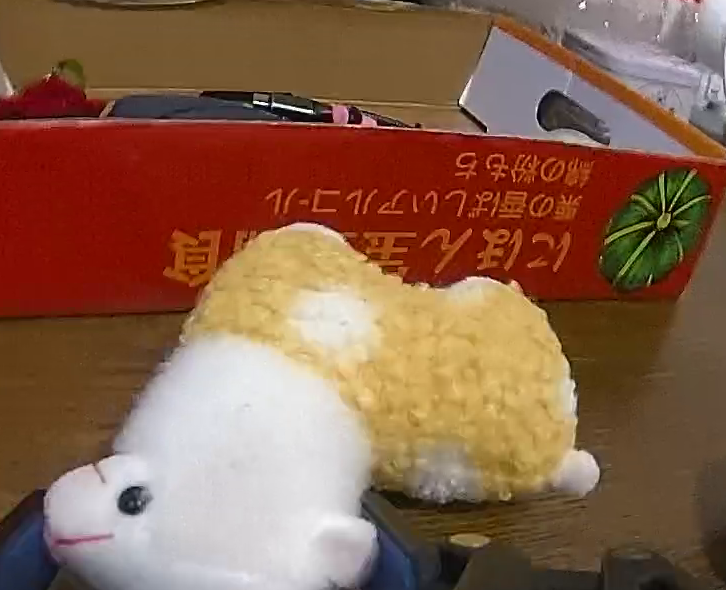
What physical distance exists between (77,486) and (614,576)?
0.09m

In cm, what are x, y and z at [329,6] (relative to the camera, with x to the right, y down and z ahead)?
(-1.5, -17.2, 42.5)

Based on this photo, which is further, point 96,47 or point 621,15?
point 621,15

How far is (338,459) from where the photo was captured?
136mm

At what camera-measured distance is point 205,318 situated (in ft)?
0.54

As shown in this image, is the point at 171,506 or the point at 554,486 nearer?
the point at 171,506

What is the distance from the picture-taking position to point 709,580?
0.19 meters

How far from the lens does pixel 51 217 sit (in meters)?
0.21

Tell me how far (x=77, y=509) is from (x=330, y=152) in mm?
143

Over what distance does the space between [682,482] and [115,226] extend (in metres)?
0.20

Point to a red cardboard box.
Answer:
(312, 208)

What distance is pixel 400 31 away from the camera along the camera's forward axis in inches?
17.61

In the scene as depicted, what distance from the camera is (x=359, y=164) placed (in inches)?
9.15

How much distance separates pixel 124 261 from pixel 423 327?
0.11m

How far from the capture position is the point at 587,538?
19.8 cm

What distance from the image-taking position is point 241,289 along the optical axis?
0.17 metres

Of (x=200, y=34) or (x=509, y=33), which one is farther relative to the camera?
(x=509, y=33)

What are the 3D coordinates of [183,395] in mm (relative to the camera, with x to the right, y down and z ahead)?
(-33, 19, 137)
